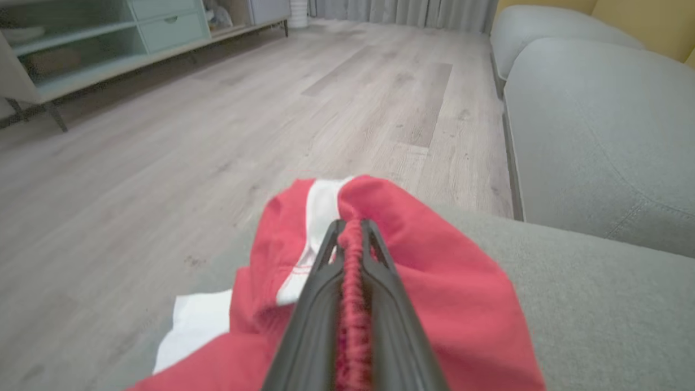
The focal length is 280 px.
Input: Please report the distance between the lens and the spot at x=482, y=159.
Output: It's 104.2cm away.
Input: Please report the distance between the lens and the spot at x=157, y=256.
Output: It's 69.0cm away.
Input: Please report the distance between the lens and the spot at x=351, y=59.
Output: It's 200.6cm away.
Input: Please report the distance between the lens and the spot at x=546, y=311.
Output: It's 19.0cm away.
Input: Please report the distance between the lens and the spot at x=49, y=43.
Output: It's 107.0cm away.
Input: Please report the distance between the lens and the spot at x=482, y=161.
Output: It's 102.4cm away.
